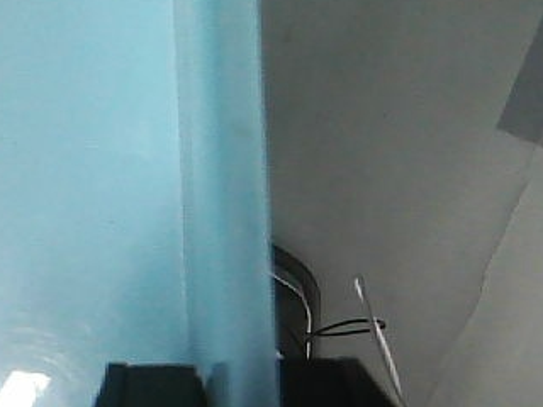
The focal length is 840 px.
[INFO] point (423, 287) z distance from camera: 103.7 cm
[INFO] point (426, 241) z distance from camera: 102.9 cm
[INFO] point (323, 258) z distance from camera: 108.9 cm
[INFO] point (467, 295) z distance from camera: 105.3 cm
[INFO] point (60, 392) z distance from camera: 17.4 cm
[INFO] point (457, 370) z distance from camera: 109.0 cm
